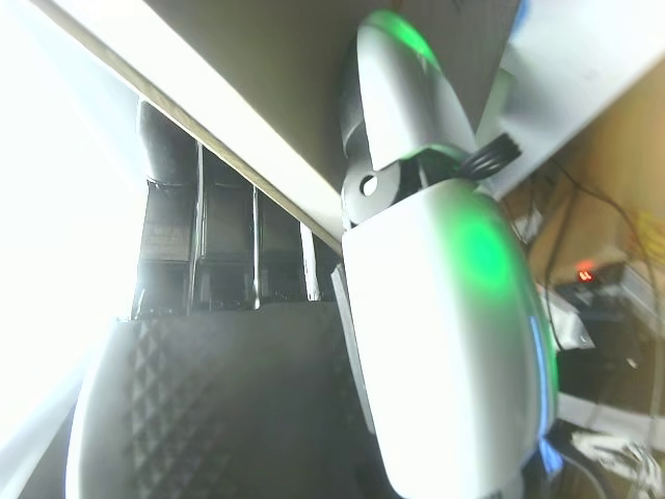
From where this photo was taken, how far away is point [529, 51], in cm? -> 35.0 centimetres
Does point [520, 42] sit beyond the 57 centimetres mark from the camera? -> no
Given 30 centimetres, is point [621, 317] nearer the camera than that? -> no
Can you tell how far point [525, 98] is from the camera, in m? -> 0.393 metres
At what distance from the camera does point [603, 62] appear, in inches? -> 13.3 inches
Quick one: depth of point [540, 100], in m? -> 0.390 metres
